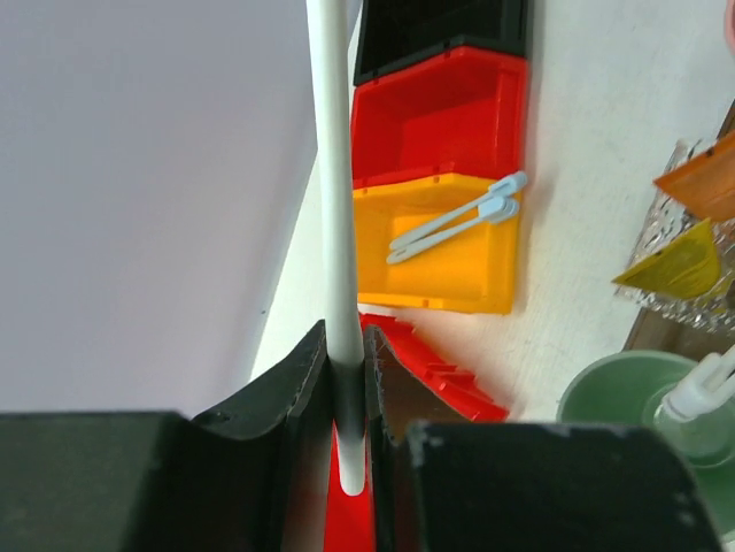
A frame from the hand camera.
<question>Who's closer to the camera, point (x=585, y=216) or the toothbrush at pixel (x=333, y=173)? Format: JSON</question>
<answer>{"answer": "toothbrush at pixel (x=333, y=173)"}</answer>
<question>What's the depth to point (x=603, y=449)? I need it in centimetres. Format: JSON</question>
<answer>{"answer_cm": 3.2}</answer>
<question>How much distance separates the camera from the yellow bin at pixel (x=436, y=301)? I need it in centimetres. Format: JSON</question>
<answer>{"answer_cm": 39.1}</answer>
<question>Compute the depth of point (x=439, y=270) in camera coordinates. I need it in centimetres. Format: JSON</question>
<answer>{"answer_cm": 48.2}</answer>
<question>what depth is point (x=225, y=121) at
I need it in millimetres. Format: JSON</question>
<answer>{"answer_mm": 595}</answer>
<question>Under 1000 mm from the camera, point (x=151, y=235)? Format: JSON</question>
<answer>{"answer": true}</answer>
